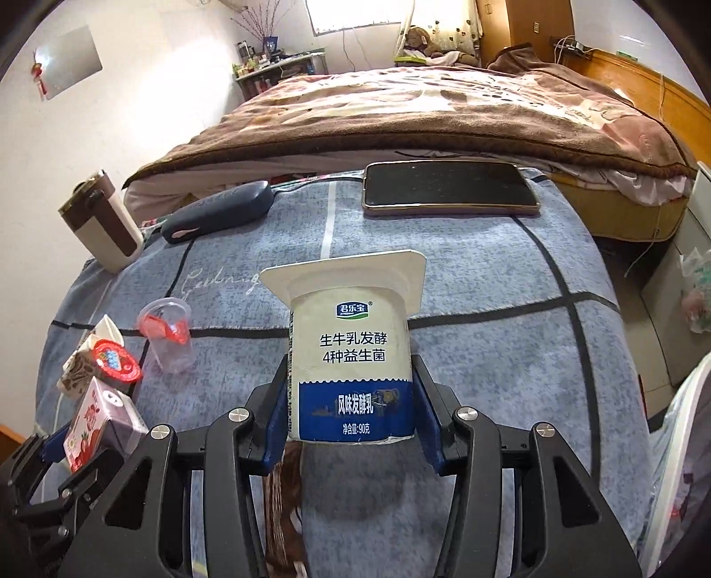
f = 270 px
The surface at (150,265) and the surface at (204,162) are thirty-nine centimetres apart.
The distance between the lens and the surface at (150,265) is twenty-five centimetres.
Between the surface at (357,236) and the surface at (400,487), the lens is nearest to the surface at (400,487).
Comparing the surface at (525,151) and the surface at (204,162), the more distant object is the surface at (204,162).
Along the camera's viewing axis, the surface at (316,182) is twenty-five centimetres out.
